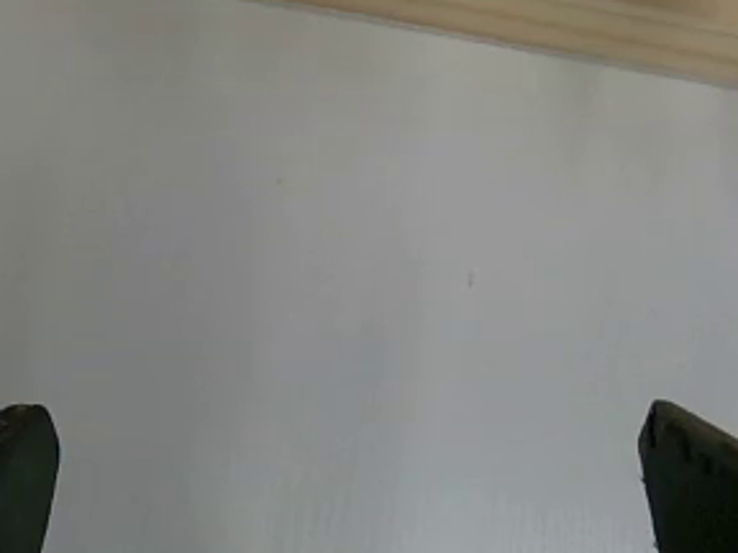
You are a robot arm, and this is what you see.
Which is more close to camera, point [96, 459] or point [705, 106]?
Point [96, 459]
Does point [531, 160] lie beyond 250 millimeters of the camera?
Yes
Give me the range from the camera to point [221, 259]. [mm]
386 millimeters
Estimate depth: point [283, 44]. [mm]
410 millimeters
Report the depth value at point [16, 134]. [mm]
379 millimeters
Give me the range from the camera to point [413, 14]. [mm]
412 millimeters
